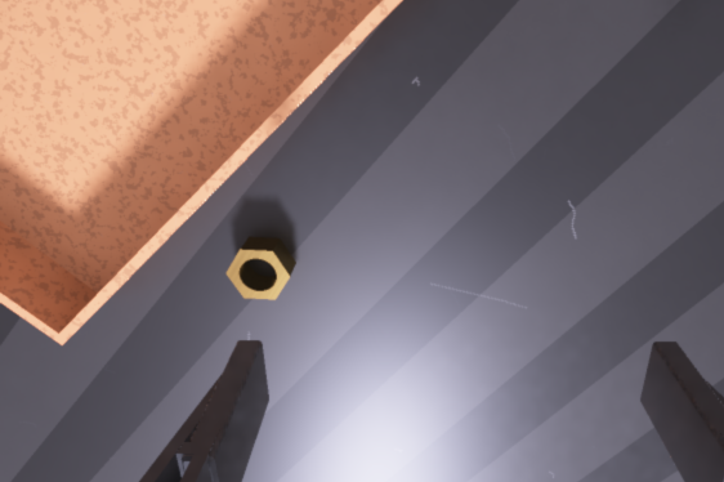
Input: Find the distance between the nut and the camera.
Output: approximately 15.6 cm
Input: Along the approach direction, how far must the gripper still advance to reach the point at <450, 13>?
Output: approximately 5.2 cm
Input: Relative to the gripper, how far over to the left or right is the nut?
Output: 5.6 cm to the left
Input: With a tolerance of 1 cm, is the gripper pointed at the point at <523, 269>? (yes/no)
Output: no
Input: Is moving up or moving down in the wrist cam view what aims the gripper at the point at <450, 13>?
Output: up
Input: Depth estimate for the point at <523, 269>, please.
Output: approximately 15.7 cm
